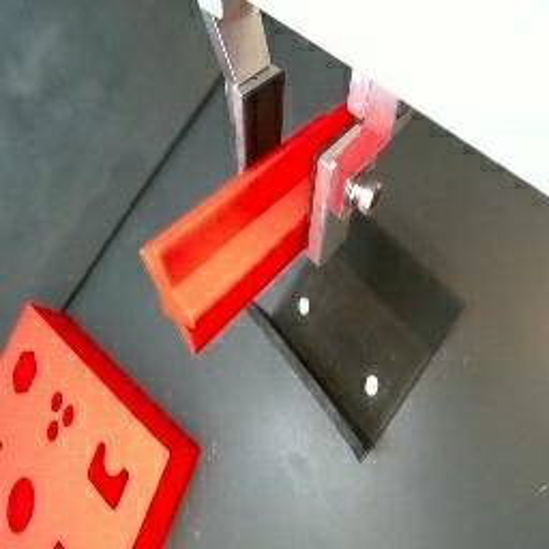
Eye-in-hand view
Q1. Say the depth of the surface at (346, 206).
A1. roughly 11.7 centimetres

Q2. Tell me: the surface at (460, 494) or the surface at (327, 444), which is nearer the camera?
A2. the surface at (460, 494)

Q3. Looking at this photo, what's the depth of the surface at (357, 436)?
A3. roughly 21.2 centimetres

